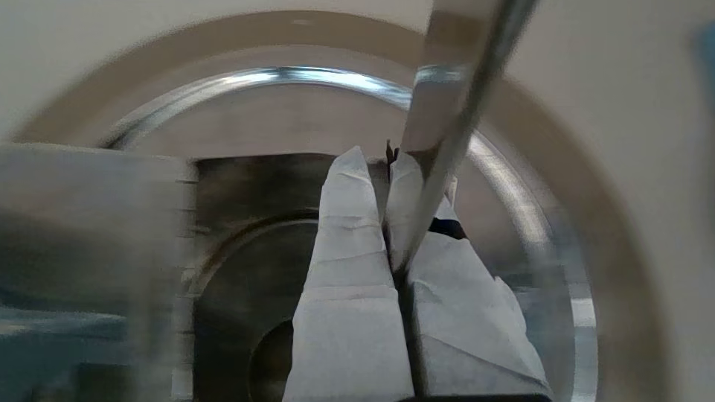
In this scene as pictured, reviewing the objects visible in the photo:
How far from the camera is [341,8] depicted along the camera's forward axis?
0.247 meters

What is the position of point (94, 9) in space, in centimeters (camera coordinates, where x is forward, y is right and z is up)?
(23.3, -13.2, 9.7)

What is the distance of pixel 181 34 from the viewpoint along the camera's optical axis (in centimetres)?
22.7

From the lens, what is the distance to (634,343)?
0.699ft

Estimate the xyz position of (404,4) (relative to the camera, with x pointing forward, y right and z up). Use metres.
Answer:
(0.253, 0.025, 0.105)

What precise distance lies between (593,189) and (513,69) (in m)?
0.073

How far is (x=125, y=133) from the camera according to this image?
20.8 cm

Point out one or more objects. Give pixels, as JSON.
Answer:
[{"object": "handle", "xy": [483, 13]}]

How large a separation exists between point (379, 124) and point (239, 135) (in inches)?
2.58

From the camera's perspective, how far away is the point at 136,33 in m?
0.231

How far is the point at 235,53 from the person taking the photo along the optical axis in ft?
0.739

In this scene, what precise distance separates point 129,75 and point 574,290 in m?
0.225

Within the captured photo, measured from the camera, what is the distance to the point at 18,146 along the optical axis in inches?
7.72

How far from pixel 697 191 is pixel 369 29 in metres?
0.183

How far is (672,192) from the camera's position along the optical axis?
9.46 inches
